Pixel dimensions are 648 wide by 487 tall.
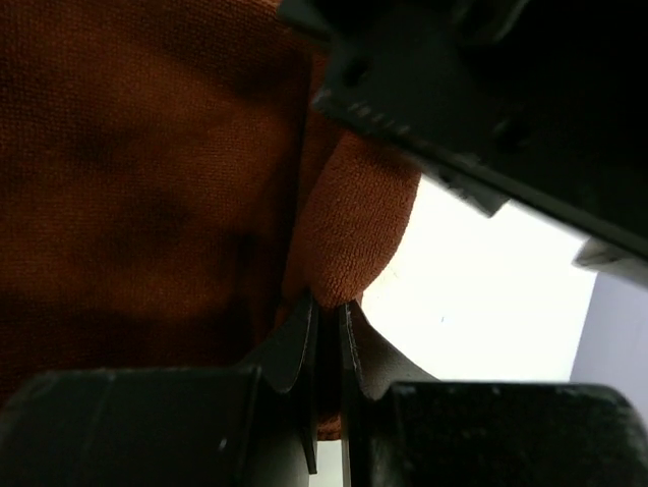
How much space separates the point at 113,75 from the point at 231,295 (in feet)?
0.256

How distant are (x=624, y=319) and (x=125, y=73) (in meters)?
0.581

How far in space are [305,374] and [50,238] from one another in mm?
83

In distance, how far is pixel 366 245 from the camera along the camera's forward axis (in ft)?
0.429

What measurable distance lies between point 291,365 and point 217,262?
0.072 m

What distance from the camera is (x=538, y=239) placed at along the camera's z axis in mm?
340

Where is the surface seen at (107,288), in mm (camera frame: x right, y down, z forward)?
(-64, 14, 119)

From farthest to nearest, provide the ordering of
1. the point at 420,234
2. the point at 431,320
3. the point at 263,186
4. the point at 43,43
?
the point at 431,320 > the point at 420,234 > the point at 263,186 > the point at 43,43

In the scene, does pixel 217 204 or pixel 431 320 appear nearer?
pixel 217 204

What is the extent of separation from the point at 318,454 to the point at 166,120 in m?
0.174

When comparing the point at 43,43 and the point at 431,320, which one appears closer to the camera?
the point at 43,43

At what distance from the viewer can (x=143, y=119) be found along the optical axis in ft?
0.395

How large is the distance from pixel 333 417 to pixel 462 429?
0.090 meters

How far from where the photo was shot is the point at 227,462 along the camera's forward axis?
1.20 inches

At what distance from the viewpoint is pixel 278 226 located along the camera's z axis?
0.515 feet

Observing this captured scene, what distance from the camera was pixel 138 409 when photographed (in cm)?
3.2

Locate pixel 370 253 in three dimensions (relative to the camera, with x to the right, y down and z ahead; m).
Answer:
(0.015, 0.003, 0.131)

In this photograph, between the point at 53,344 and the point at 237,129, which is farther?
the point at 237,129

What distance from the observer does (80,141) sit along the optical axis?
0.110 meters

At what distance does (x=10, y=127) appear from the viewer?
0.101 metres

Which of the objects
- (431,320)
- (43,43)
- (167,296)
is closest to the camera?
(43,43)

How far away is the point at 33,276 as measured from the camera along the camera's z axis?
0.107m

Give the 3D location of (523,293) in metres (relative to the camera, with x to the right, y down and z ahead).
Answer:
(0.171, 0.043, 0.338)
